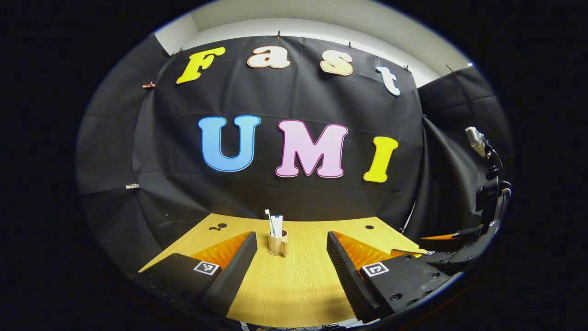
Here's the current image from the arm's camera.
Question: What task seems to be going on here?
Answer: The gripper seems to be reaching toward a cup holding pen-like items on the table, perhaps to handle the cup or what's in it.

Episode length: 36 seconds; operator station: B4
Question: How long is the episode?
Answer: 36 seconds

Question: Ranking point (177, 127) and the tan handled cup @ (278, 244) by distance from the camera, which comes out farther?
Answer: Point (177, 127).

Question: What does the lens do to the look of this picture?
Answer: It gives a strongly curved fisheye view with black areas around the edges.

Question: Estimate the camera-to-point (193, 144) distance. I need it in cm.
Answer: 63.6 cm.

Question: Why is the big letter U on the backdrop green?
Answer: The letter U is actually blue, not green.

